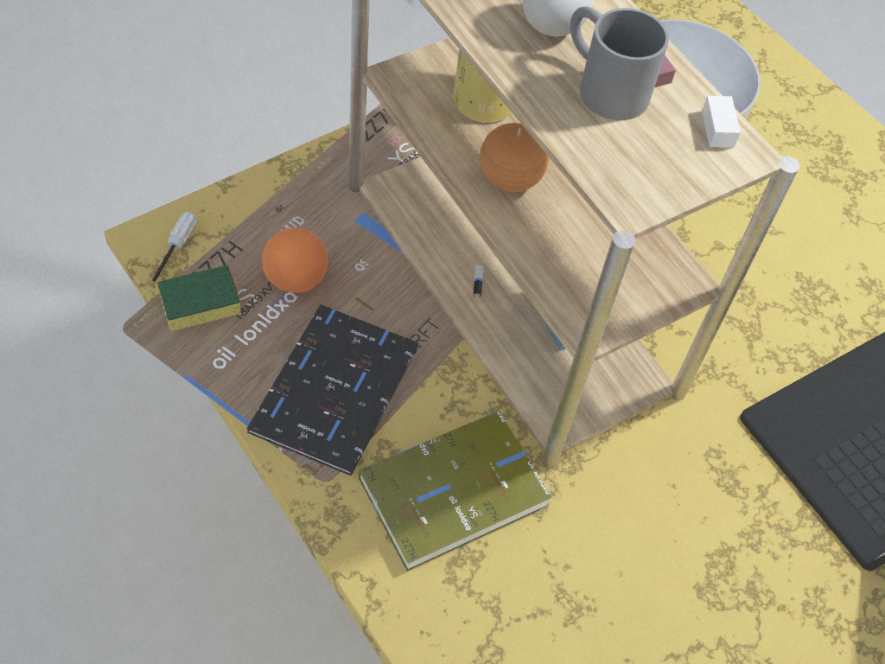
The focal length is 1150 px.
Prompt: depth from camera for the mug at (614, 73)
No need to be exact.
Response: 102 cm.

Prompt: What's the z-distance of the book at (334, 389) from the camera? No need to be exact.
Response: 135 cm.

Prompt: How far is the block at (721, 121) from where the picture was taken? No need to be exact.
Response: 105 cm.

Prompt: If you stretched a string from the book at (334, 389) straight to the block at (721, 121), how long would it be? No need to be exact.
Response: 55 cm.

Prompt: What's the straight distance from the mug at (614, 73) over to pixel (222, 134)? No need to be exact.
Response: 151 cm.

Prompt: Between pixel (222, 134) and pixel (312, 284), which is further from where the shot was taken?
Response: Pixel (222, 134).

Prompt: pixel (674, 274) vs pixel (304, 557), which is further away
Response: Pixel (304, 557).

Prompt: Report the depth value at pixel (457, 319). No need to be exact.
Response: 142 cm.

